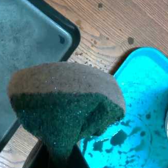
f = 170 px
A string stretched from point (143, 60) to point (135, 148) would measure 7.1 inches.
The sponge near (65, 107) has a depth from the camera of 2.5 inches.
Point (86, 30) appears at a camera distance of 12.6 inches.
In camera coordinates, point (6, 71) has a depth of 11.1 inches.
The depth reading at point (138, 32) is 13.7 inches.
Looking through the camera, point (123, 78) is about 13.5 inches away.
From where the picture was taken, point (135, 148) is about 14.2 inches away.
